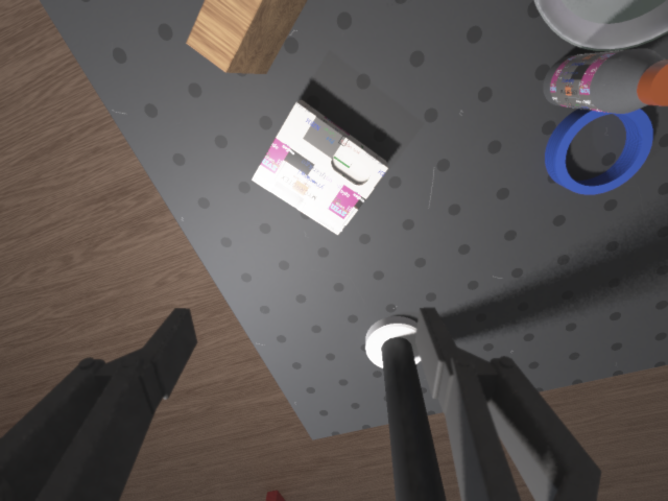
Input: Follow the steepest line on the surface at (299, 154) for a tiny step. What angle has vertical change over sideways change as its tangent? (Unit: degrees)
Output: 0
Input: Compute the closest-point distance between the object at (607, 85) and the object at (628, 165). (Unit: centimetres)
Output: 0.9
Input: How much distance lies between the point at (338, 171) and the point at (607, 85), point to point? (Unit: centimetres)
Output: 24.3
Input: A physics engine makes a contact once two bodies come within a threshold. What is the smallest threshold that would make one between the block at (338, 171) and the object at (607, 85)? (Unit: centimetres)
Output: 17.8
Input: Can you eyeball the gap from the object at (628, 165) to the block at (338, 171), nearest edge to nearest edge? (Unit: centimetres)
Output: 18.1
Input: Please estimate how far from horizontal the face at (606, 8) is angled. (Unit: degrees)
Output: 0
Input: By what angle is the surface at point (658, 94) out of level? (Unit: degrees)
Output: 1
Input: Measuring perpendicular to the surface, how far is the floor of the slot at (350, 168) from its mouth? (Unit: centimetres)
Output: 0.7
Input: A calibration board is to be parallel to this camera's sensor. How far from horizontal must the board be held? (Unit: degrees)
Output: 27
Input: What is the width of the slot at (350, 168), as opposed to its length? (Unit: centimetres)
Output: 2.4
